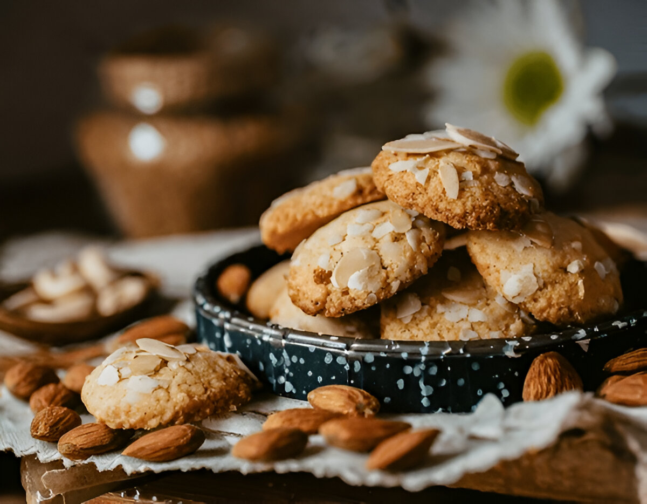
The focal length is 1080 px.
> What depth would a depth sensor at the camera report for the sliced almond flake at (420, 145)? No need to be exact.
291 mm
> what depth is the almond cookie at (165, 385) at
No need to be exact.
291 mm
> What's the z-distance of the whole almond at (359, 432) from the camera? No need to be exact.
265 mm
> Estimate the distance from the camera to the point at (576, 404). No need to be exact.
262 mm
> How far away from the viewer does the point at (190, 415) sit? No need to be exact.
290 mm
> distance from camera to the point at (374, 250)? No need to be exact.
286 mm
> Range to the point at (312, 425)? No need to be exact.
277 mm
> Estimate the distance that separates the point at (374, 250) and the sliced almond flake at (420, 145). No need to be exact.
31 mm
